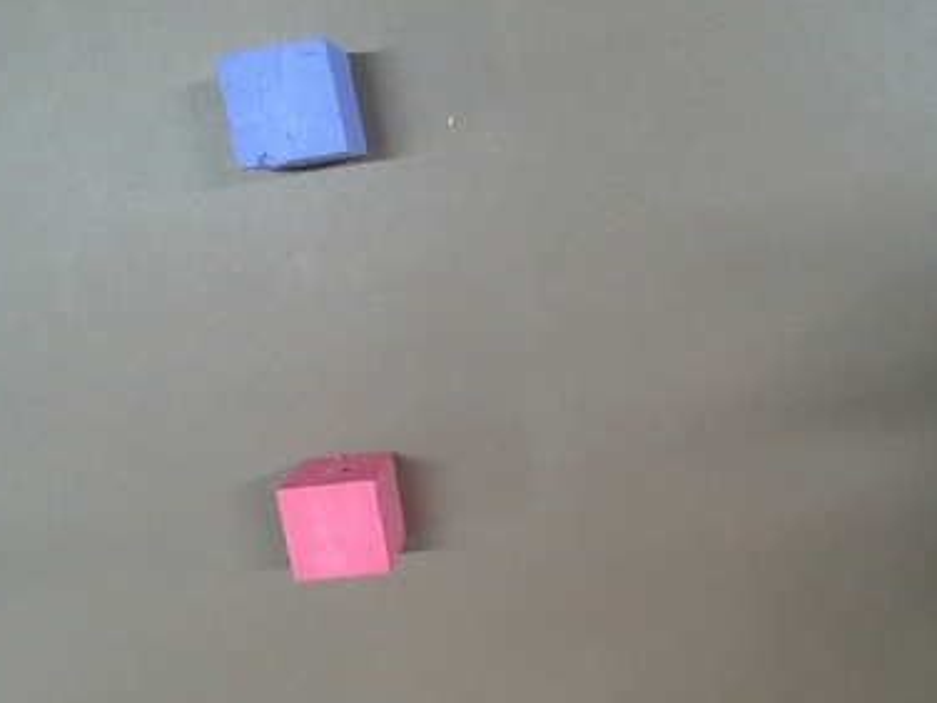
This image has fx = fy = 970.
**Question:** If someone slid the purple cube near (290, 93) over to the pinkish-red block near (340, 507), would it travel up or down in the frame?
**Answer:** down

**Question:** Must the purple cube near (290, 93) go left or right to be in the horizontal centre of the picture?
**Answer:** right

**Question:** Would a finger opening of 6 inches be too small for the pinkish-red block near (340, 507)?
**Answer:** nope

